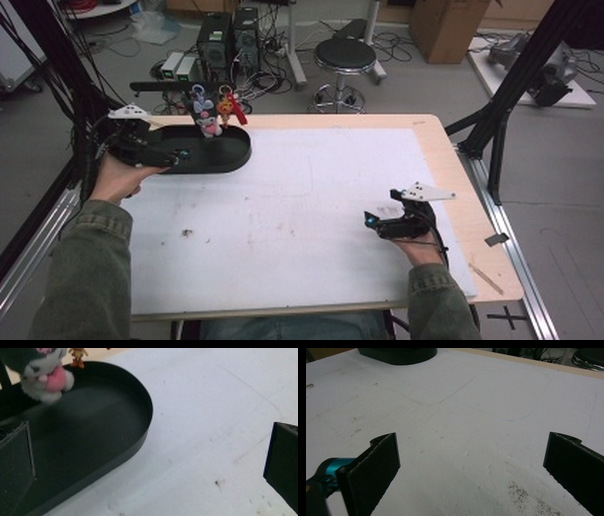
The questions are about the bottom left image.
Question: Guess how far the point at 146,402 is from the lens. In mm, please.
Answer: about 315 mm

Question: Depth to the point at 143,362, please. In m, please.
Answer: about 0.386 m

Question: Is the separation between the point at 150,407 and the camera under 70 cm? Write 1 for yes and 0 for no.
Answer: 1

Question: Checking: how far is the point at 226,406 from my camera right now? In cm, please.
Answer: about 35.9 cm

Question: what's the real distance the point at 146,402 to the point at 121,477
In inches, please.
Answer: about 4.0 in

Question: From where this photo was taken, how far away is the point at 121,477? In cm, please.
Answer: about 27.3 cm

